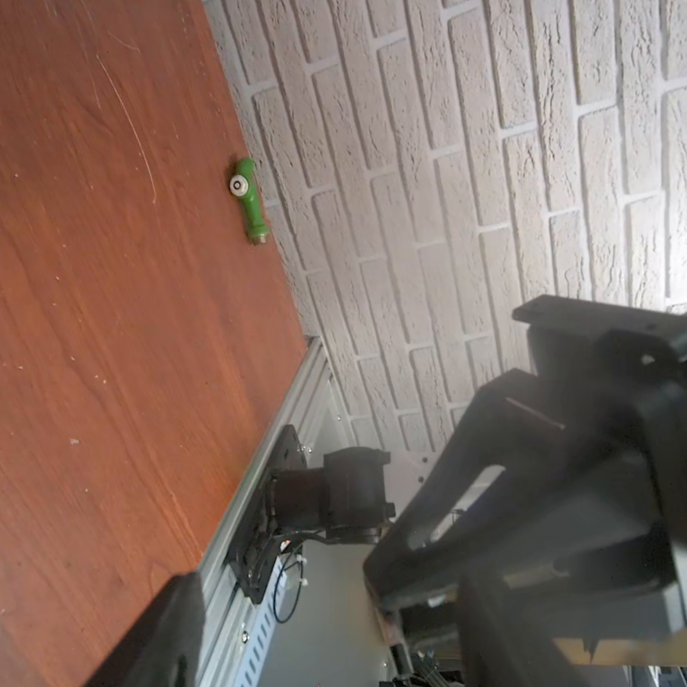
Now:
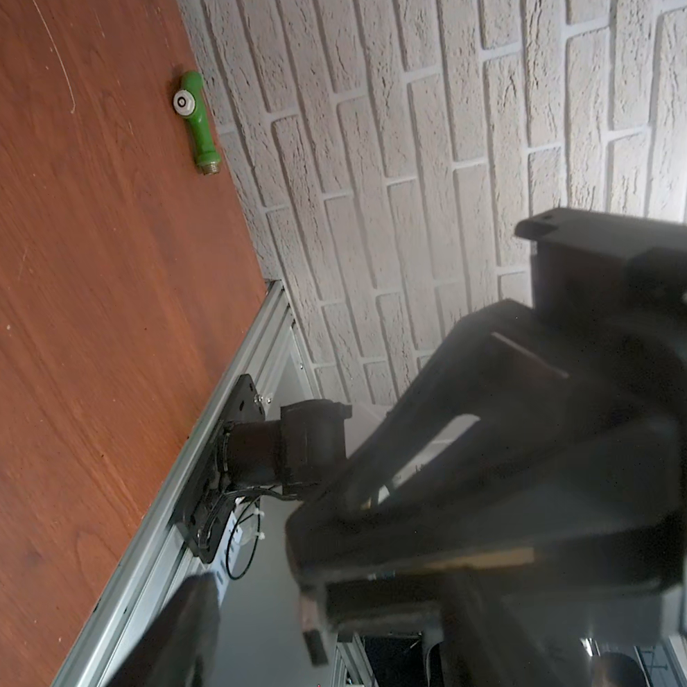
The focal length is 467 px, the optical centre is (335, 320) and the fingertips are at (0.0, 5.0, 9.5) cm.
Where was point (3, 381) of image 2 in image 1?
[100, 427]
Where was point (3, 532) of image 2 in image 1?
[95, 558]
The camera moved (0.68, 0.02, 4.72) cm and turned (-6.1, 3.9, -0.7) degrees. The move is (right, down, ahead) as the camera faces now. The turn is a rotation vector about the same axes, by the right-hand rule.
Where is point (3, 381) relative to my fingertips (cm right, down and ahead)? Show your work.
Match in image 1: (100, 427)
Lens distortion: small
With the camera's turn undone = (100, 427) rotated by (6.1, -3.9, 0.7) degrees = (63, 376)
Shift in x = 63 - 3 = 60 px
Pixels from centre = 63 - 335 = -272 px
Depth = (focal length × move right - pixels from centre × move ahead) / shift = (467 × 0.68 - (-272) × 4.72) / 60 = (317.56 - (-1283.84)) / 60 = 1601.4 / 60 = 26.7 cm
Right of the camera ≈ -18.9 cm
Down from the camera ≈ 3.2 cm
From the fingertips = (right, down, depth) - fingertips = (-18.9, 3.2, 26.7) - (0.0, 5.0, 9.5) = (-18.9, -1.8, 17.2) cm
If I closed now, would that point be between the fingertips? no
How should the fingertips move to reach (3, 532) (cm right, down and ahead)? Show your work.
Match in image 1: (95, 558)
Lens distortion: small
With the camera's turn undone = (95, 558) rotated by (6.1, -3.9, 0.7) degrees = (63, 503)
Shift in x = 63 - 3 = 60 px
Pixels from centre = 63 - 335 = -272 px
Depth = (focal length × move right - pixels from centre × move ahead) / shift = (467 × 0.68 - (-272) × 4.72) / 60 = (317.56 - (-1283.84)) / 60 = 1601.4 / 60 = 26.7 cm
Right of the camera ≈ -19.0 cm
Down from the camera ≈ 11.3 cm
From the fingertips = (right, down, depth) - fingertips = (-19.0, 11.3, 26.7) - (0.0, 5.0, 9.5) = (-19.0, 6.3, 17.2) cm
If I closed now, would that point be between the fingertips? no
